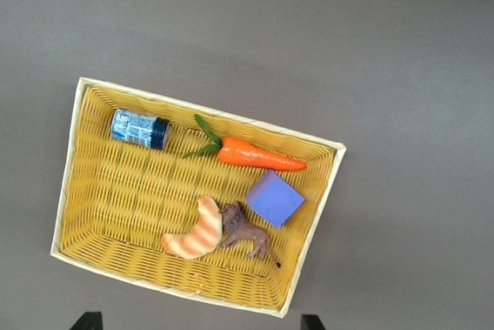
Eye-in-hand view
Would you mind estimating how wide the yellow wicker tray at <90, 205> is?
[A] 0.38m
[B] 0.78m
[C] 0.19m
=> [A] 0.38m
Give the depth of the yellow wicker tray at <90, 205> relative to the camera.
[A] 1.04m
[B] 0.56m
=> [B] 0.56m
